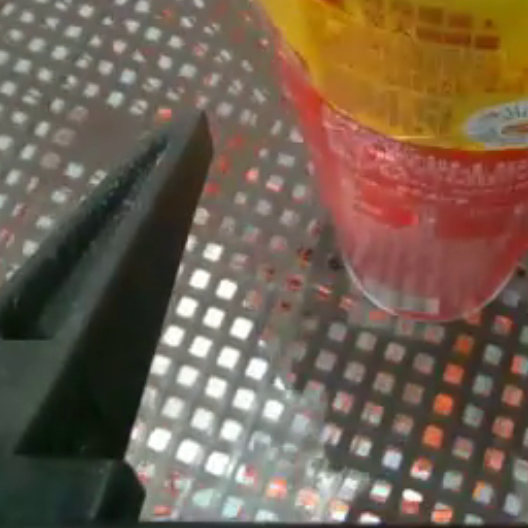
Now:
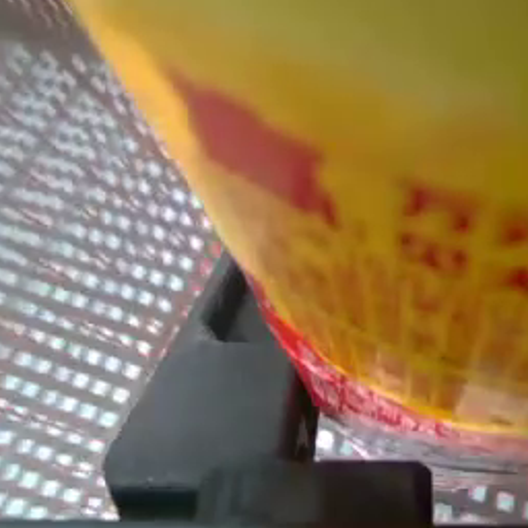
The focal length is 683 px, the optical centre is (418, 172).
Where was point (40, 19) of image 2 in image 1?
out of view
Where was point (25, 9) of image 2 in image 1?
out of view
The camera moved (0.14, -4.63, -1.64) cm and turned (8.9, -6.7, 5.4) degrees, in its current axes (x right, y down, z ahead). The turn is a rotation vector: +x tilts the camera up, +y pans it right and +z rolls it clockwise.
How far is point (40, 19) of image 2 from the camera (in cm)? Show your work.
Same point in image 1: out of view, so can't triangulate
Depth by eye ≈ 36.8 cm
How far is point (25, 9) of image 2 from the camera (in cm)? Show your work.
Same point in image 1: out of view, so can't triangulate
Depth by eye ≈ 36.4 cm
